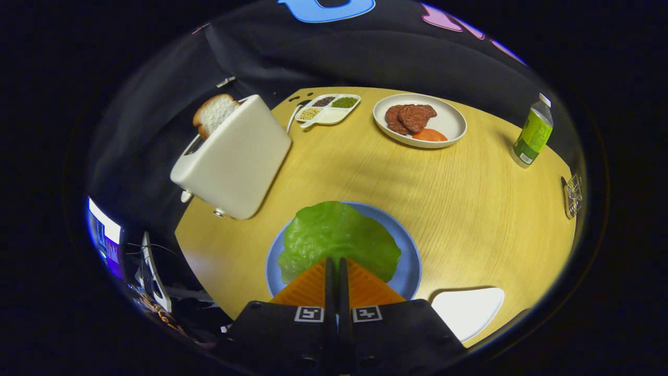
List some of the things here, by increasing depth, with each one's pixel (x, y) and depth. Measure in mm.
- green lettuce leaf: [335, 230]; 154 mm
- blue plate: [405, 281]; 166 mm
- bread slice: [216, 109]; 197 mm
- white toaster: [233, 171]; 231 mm
- tomato slice: [425, 134]; 278 mm
- brown meat patty: [415, 118]; 286 mm
- white plate: [449, 121]; 289 mm
- brown meat patty: [394, 124]; 305 mm
- white plate: [328, 115]; 382 mm

